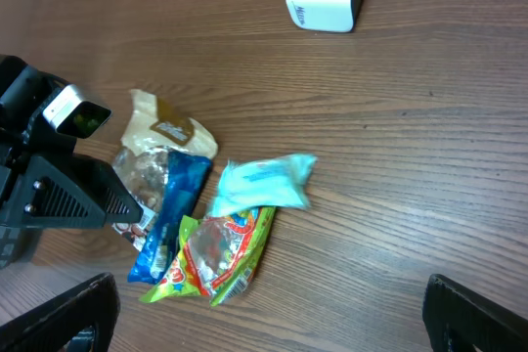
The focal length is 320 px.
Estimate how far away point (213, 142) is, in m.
0.469
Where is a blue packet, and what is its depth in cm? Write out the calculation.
Pixel: (188, 166)
Edges: (149, 283), (190, 156)
Size in the image = √((190 - 149)² + (283 - 156)²) = 133 px
Actual size ≈ 19.0 cm
Distance from the camera = focal length × actual size / size in the image = 320 × 19.0 / 133 = 45.7 cm
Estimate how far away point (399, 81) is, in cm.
37.8
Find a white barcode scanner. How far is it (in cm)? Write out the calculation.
Pixel: (329, 19)
Edges: (291, 16), (356, 16)
Size in the image = 356 - 291 = 65 px
Actual size ≈ 8.8 cm
Distance from the camera = focal length × actual size / size in the image = 320 × 8.8 / 65 = 43.3 cm
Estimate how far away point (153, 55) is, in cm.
58.5
